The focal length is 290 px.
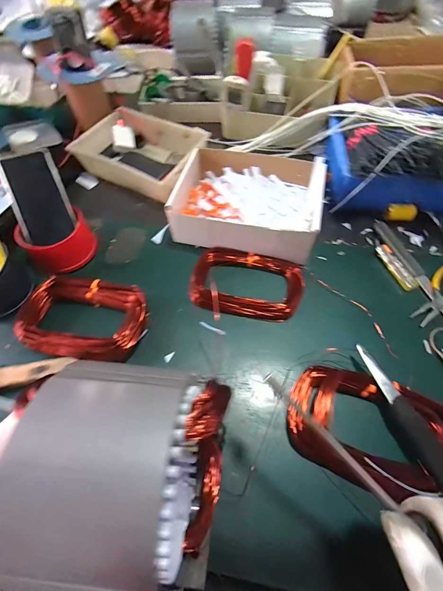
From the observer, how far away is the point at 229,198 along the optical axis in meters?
0.509

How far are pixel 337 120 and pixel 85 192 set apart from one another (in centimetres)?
53.1

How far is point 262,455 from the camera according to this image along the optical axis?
1.142 ft

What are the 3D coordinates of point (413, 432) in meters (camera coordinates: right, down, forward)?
(0.225, 0.160, 0.335)

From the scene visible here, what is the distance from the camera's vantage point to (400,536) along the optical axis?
19.3cm

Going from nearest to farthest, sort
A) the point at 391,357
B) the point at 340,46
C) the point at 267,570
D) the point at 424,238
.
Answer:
the point at 267,570, the point at 391,357, the point at 424,238, the point at 340,46

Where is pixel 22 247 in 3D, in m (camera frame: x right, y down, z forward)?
(-0.313, -0.076, 0.452)

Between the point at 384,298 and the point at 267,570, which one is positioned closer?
the point at 267,570

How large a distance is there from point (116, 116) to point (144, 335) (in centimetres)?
52.6

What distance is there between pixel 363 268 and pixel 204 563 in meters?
0.452

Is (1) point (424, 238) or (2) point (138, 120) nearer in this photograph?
(1) point (424, 238)

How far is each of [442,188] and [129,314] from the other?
577mm

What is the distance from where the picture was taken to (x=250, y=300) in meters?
0.450

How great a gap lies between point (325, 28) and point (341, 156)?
38.5cm

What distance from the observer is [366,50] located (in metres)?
0.598

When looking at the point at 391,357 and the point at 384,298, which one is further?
the point at 384,298

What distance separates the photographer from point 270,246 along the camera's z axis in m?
0.475

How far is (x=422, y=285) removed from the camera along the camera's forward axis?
17.91 inches

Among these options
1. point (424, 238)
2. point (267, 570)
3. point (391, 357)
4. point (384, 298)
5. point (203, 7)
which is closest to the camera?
point (267, 570)

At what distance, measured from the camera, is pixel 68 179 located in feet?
2.013

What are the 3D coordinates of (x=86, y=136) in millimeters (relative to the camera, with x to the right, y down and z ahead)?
(-290, -342, 617)

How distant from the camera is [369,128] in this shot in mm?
505

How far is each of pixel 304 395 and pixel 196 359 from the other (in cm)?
15.4
